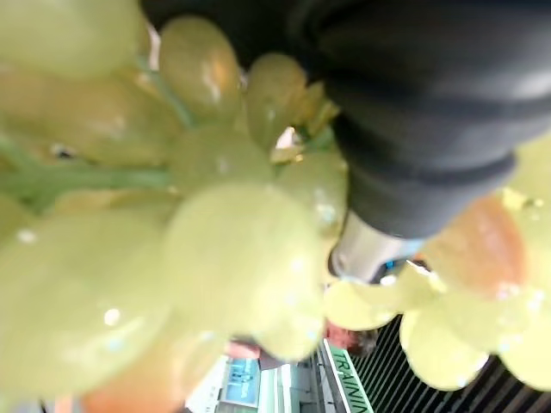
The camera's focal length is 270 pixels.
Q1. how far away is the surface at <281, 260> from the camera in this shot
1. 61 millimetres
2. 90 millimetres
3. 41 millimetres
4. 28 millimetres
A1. 1

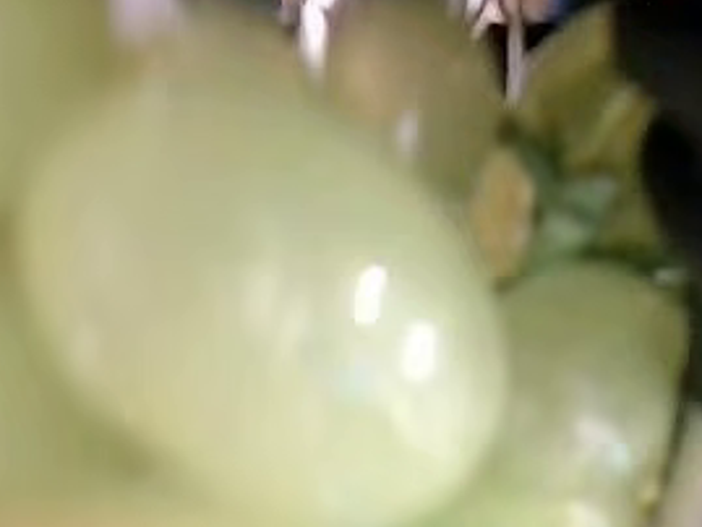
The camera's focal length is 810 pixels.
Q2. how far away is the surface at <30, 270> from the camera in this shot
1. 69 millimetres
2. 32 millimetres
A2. 1

